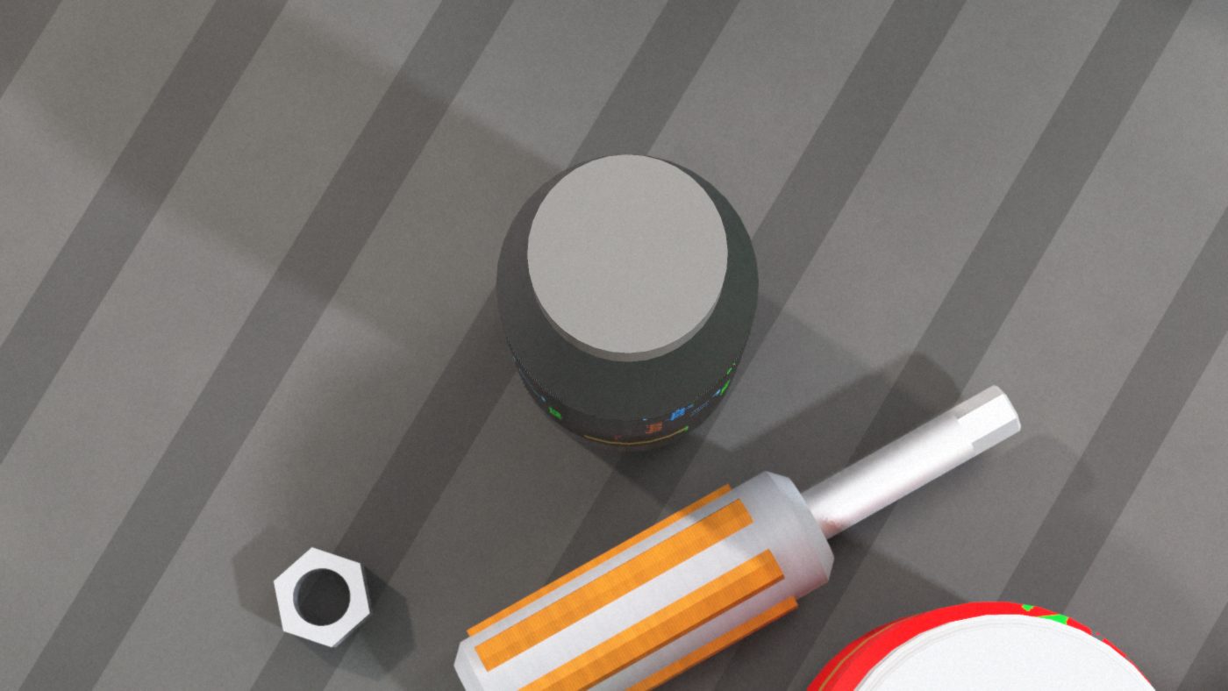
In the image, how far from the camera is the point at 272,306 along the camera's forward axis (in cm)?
59.0

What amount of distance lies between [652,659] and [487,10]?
128 mm

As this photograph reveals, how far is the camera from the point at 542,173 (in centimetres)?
59.2

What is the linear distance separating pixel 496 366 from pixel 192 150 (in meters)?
0.070

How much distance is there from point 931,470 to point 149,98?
0.162 metres

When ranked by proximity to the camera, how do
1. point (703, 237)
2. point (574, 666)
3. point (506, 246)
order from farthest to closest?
point (574, 666) > point (506, 246) > point (703, 237)

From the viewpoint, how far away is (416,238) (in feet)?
1.938

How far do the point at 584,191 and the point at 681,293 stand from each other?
0.83 inches

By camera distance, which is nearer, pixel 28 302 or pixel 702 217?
pixel 702 217

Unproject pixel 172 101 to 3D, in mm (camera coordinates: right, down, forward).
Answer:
(-83, -46, 594)

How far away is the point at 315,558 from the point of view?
0.576m

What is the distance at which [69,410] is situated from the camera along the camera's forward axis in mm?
588

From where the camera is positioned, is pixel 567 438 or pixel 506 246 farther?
pixel 567 438

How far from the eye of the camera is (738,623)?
56.5 centimetres

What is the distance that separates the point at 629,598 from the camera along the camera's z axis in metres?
0.560

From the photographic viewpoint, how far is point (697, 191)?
473 mm

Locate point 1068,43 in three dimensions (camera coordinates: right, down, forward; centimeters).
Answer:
(8.6, -5.7, 59.4)
